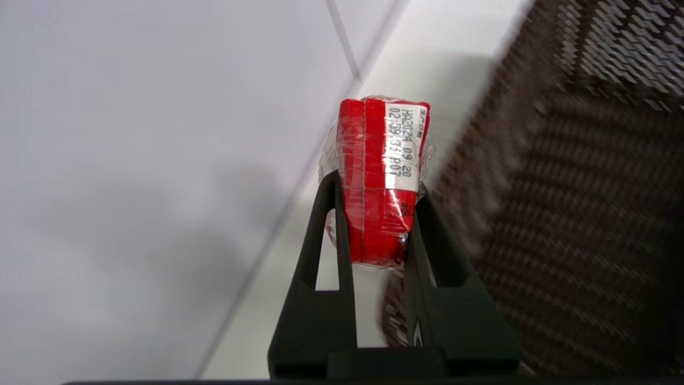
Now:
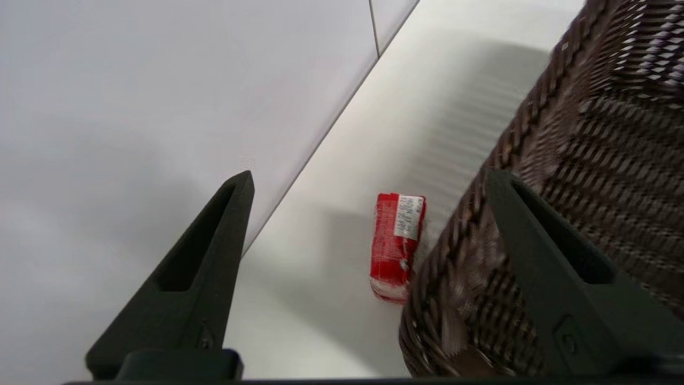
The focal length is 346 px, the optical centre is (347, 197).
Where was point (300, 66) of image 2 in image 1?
[283, 100]
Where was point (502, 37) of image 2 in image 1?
[465, 50]
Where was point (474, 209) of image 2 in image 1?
moved
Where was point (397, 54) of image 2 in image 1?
[373, 76]
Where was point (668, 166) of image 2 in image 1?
[622, 152]
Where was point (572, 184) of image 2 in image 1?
[539, 178]
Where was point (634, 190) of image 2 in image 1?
[593, 177]
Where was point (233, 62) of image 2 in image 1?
[222, 106]
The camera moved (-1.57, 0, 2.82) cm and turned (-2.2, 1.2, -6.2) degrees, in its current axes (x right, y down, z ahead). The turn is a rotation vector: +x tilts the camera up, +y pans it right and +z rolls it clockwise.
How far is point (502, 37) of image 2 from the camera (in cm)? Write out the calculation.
Match in image 1: (465, 50)
Lens distortion: small
Corrected for the turn = (465, 50) rotated by (2.2, -1.2, 6.2) degrees = (475, 49)
Shift in x = 475 - 502 = -27 px
Pixels from centre = 475 - 347 = 128 px
Depth = (focal length · move right - pixels from centre · move ahead) / shift = (346 · (-1.57) - 128 · 2.82) / (-27) = (-543.22 - 360.96) / (-27) = -904.18 / (-27) = 33.5 cm
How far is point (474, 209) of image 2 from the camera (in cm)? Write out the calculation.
Match in image 1: it moved, so can't triangulate
Estimated depth ≈ 17.6 cm
